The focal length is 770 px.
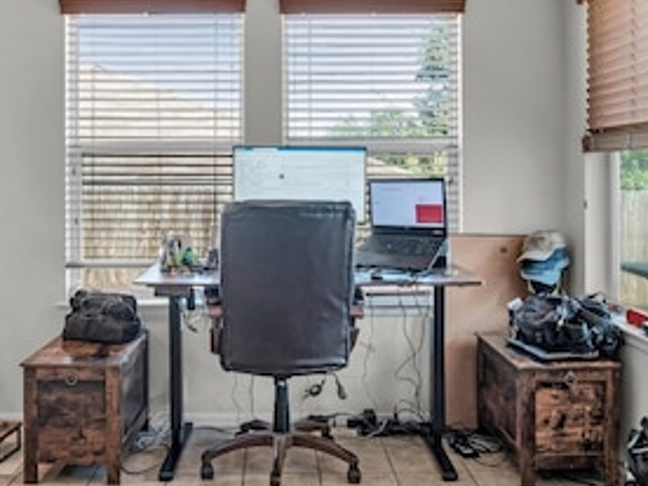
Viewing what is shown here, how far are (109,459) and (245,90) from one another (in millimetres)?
1792

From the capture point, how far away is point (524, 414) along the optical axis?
10.2 ft

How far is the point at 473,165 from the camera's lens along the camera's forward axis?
12.6 ft

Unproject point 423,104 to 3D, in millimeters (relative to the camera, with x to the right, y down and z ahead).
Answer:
(497, -701, 3853)

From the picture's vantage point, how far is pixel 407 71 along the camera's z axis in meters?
3.83

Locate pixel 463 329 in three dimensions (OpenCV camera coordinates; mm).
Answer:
(676, 414, 3851)

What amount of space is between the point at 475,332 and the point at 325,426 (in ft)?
2.82

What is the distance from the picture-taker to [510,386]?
129 inches

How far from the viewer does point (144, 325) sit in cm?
379

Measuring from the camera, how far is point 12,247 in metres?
3.76

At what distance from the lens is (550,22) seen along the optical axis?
12.5ft

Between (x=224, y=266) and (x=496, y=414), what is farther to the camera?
(x=496, y=414)

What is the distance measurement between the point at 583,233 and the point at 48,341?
2619 mm

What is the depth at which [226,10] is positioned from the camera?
368 cm

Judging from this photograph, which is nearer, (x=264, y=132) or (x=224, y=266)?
(x=224, y=266)

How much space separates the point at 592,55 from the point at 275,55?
4.84ft

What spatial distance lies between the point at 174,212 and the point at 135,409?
964mm

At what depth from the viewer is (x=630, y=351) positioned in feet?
10.4

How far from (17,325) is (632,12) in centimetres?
314

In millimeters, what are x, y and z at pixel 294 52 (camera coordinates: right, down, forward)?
(-149, -952, 3776)

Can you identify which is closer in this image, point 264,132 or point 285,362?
point 285,362
